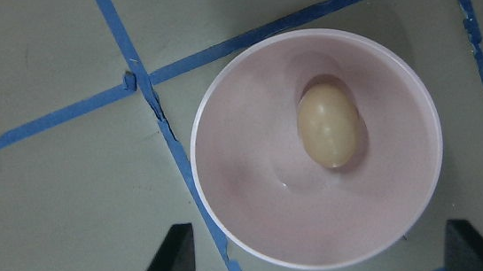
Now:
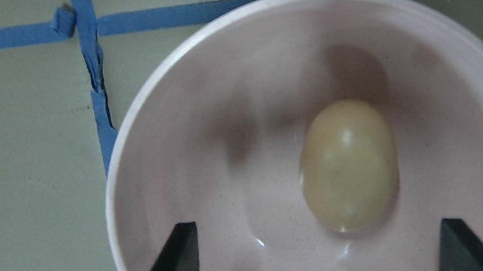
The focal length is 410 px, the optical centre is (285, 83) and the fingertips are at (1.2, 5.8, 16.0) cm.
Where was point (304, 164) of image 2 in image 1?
[300, 132]
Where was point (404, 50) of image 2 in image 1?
[342, 49]
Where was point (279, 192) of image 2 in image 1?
[292, 154]
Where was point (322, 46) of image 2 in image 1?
[292, 56]
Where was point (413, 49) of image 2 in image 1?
[347, 48]
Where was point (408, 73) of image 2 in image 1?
[349, 60]
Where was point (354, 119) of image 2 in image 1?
[322, 97]
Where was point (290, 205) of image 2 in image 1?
[301, 160]
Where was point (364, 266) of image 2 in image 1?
[357, 185]
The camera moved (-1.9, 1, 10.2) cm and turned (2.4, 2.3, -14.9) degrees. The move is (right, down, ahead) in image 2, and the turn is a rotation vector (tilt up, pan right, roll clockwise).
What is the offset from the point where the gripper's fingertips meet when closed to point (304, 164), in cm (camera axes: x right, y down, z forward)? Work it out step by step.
In image 1: (300, 132)
Lens distortion: small
With the camera's turn undone = (300, 132) rotated by (-2.4, -2.3, 14.9) degrees = (268, 149)
Disparity in x = 268 - 304 = -36 px
Pixels from centre = 268 - 285 = -17 px
Depth = (focal length * move right - pixels from centre * move ahead) / disparity = (410 * (-1.9) - (-17) * 10.2) / (-36) = (-779 - (-173.4)) / (-36) = -605.6 / (-36) = 16.8 cm
Right of the camera = (x - centre x) * depth / focal length = (304 - 285) * 16.8 / 410 = 0.8 cm
Down from the camera = (y - centre y) * depth / focal length = (164 - 83) * 16.8 / 410 = 3.3 cm
Offset = (right, down, depth) - fingertips = (0.8, 3.3, 16.8) - (1.2, 5.8, 16.0) = (-0.4, -2.5, 0.8) cm
Between the fingers? no
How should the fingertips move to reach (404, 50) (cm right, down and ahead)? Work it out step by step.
In image 1: (342, 49)
Lens distortion: small
With the camera's turn undone = (342, 49) rotated by (-2.4, -2.3, 14.9) degrees = (330, 80)
Disparity in x = 330 - 404 = -74 px
Pixels from centre = 330 - 285 = 45 px
Depth = (focal length * move right - pixels from centre * move ahead) / disparity = (410 * (-1.9) - 45 * 10.2) / (-74) = (-779 - 459) / (-74) = -1238 / (-74) = 16.7 cm
Right of the camera = (x - centre x) * depth / focal length = (404 - 285) * 16.7 / 410 = 4.8 cm
Down from the camera = (y - centre y) * depth / focal length = (50 - 83) * 16.7 / 410 = -1.3 cm
Offset = (right, down, depth) - fingertips = (4.8, -1.3, 16.7) - (1.2, 5.8, 16.0) = (3.6, -7.1, 0.7) cm
Between the fingers? no
